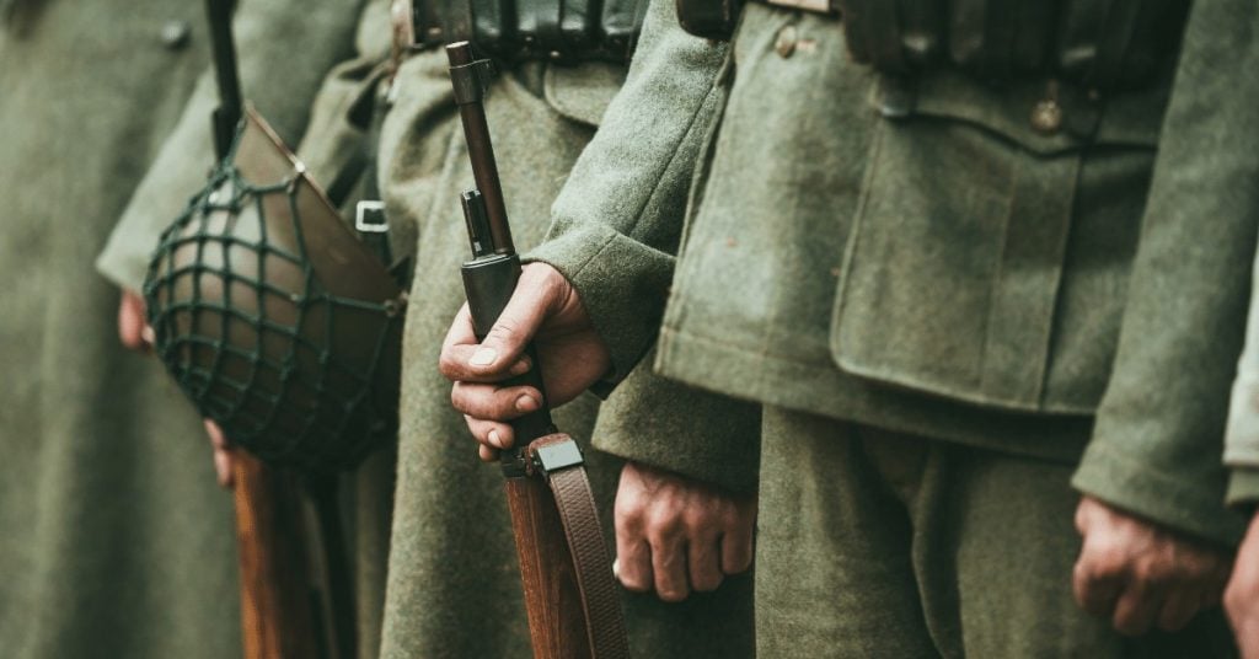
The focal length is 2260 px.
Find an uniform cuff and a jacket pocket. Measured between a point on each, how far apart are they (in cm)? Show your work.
Uniform cuff: pixel (1157, 494), depth: about 136.6 cm
Jacket pocket: pixel (978, 261), depth: about 145.6 cm
Offset in the image plane: about 17.2 cm
Depth offset = 145.6 - 136.6 = 9.0 cm
Distance = sqrt(offset in the image plane^2 + depth offset^2) = sqrt(17.2^2 + 9.0^2) = 19.4 cm
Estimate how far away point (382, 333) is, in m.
2.14
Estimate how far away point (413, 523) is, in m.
1.98
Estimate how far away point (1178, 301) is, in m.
1.37
